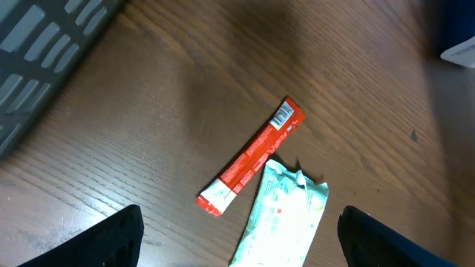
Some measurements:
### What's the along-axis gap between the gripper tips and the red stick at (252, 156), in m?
Something like 0.155 m.

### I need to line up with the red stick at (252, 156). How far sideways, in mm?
That's 15 mm right.

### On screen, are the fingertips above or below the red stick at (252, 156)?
The fingertips appear below the red stick at (252, 156) in the shot.

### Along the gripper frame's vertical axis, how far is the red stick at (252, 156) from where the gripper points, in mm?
It's 65 mm down.

